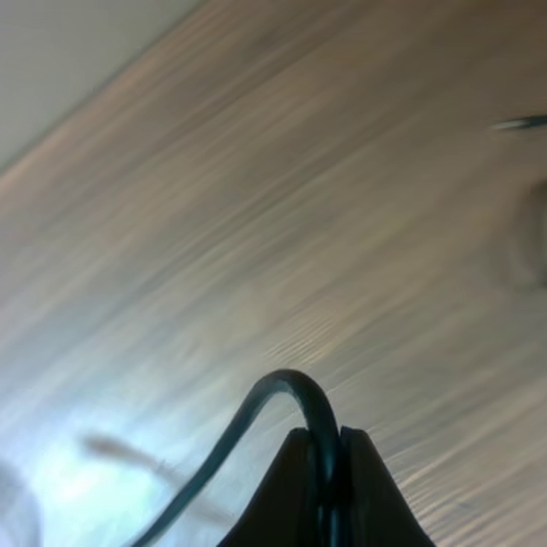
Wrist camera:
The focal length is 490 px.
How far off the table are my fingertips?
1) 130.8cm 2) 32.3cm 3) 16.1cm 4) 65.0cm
2
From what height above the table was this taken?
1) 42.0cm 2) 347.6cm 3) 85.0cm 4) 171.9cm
1
